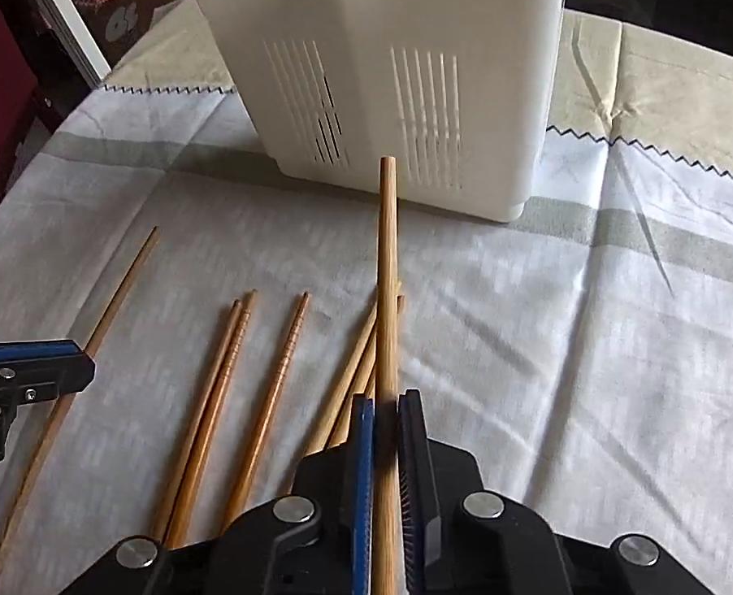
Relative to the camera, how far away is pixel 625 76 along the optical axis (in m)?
0.266

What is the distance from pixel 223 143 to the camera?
0.287 m

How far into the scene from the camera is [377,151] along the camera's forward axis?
0.700ft

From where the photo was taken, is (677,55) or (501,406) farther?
(677,55)

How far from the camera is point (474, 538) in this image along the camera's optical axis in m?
0.071

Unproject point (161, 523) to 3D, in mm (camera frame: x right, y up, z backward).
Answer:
(-88, -97, -186)

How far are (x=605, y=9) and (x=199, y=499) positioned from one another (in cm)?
182.1

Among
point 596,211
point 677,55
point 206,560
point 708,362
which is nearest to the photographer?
point 206,560

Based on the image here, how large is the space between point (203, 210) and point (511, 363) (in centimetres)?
17.9

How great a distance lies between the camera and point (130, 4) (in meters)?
0.807

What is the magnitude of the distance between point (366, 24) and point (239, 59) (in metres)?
0.067

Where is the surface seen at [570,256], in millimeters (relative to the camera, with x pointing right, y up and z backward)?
(93, 19, -216)

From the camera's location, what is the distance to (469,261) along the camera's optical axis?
22.4 centimetres

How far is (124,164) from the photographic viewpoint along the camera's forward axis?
29.7 cm

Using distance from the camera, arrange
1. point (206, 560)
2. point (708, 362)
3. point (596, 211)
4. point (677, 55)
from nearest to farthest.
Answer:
point (206, 560) → point (708, 362) → point (596, 211) → point (677, 55)

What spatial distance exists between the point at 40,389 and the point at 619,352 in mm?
240

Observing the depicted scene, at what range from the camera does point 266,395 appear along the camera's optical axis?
0.677 ft

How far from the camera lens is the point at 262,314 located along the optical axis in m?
0.228

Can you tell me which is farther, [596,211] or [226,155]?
[226,155]

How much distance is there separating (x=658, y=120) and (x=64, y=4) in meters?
0.827

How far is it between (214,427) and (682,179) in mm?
265

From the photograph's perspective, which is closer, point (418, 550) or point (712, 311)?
point (418, 550)

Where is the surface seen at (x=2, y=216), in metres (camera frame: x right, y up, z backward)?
(-0.273, 0.059, -0.300)
